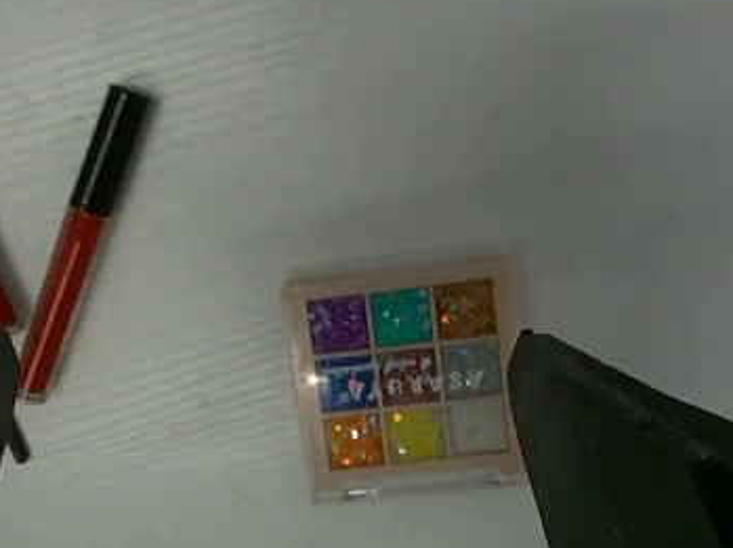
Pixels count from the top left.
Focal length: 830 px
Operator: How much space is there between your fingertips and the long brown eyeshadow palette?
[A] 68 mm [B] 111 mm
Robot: B
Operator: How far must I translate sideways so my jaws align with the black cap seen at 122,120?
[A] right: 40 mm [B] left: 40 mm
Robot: B
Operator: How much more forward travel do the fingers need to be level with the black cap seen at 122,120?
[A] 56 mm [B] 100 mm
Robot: B
